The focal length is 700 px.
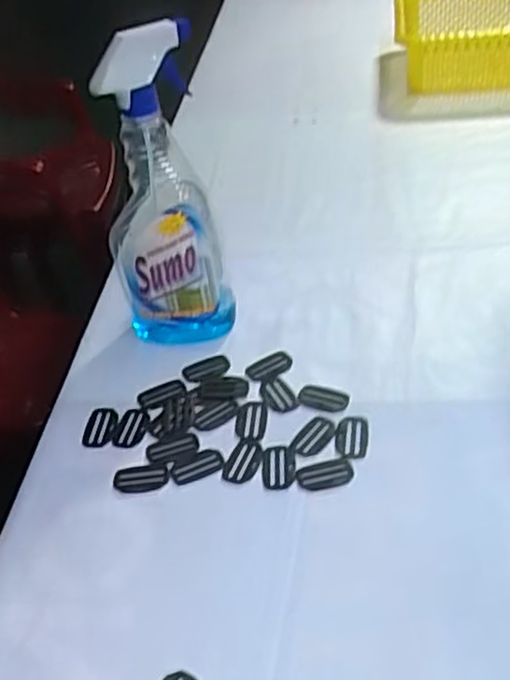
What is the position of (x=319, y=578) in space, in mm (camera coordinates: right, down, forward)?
(47, 175, 496)

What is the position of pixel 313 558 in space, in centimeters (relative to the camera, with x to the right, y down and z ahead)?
(4.4, 16.4, 51.2)

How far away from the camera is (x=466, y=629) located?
45.1 cm

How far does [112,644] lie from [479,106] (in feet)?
3.189

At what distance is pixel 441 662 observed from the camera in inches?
17.21

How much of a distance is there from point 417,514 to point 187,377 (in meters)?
0.264

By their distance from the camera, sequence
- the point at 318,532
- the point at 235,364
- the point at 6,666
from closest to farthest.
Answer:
the point at 6,666 → the point at 318,532 → the point at 235,364

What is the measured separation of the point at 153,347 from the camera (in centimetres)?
72.6

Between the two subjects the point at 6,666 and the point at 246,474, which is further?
the point at 246,474

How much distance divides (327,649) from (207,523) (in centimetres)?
14.3

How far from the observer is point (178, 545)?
53.5cm

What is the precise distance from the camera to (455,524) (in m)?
0.514

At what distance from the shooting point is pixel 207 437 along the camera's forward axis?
0.617 metres

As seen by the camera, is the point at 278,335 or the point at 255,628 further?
the point at 278,335

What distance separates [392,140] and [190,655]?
0.832m

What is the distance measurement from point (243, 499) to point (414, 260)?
14.78 inches

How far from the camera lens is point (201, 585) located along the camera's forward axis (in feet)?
1.654

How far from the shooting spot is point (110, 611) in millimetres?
494

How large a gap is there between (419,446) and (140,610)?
26.3cm

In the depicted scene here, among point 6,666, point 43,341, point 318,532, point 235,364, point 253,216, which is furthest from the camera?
point 43,341

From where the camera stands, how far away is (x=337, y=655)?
0.450 metres

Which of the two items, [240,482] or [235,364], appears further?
[235,364]

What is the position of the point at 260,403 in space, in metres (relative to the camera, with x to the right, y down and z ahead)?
(0.005, 0.059, 0.646)
